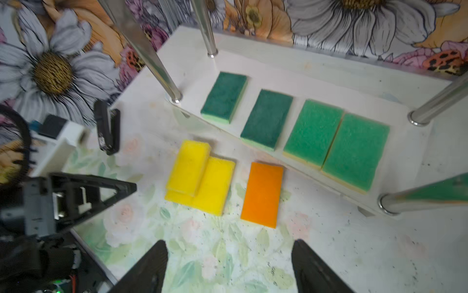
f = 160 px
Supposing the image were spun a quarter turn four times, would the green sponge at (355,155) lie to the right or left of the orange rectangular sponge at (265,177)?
right
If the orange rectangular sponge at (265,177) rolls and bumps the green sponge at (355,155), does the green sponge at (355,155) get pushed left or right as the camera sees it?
right
